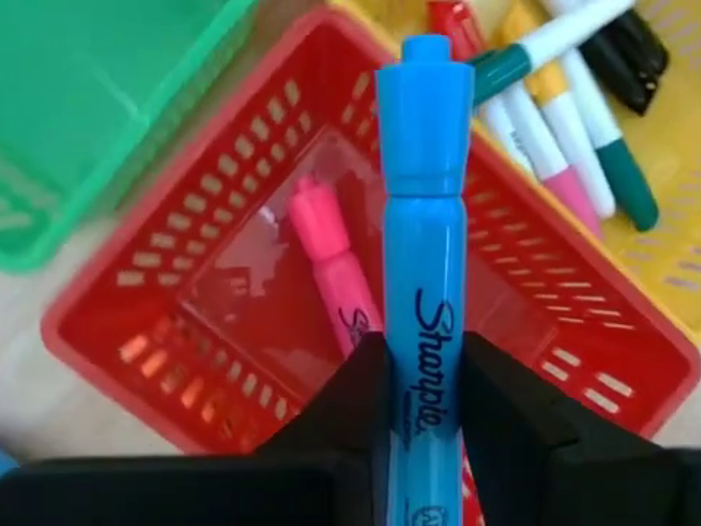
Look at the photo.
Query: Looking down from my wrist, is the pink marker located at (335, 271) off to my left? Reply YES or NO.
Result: YES
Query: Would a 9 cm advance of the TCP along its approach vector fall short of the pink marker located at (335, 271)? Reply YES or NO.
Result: NO
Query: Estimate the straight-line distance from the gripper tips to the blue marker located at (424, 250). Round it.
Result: around 4 cm
